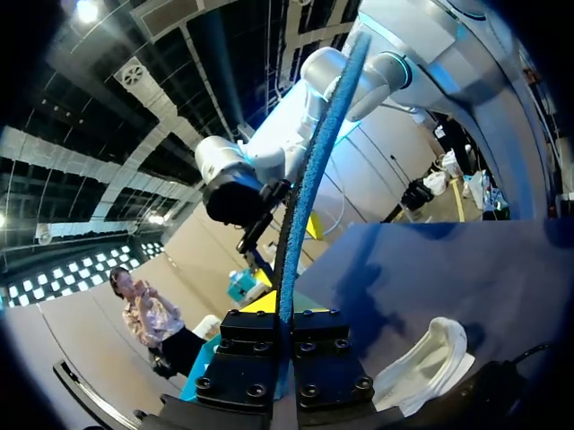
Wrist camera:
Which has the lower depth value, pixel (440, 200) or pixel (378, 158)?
Pixel (440, 200) is the nearer one.
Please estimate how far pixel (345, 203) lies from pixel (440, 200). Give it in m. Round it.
My estimate is 1.2 m.
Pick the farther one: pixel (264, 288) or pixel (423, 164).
Pixel (423, 164) is farther.
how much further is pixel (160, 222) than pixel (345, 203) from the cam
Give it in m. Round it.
Just about 4.2 m.
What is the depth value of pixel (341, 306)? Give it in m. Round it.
I'd say 0.5 m.
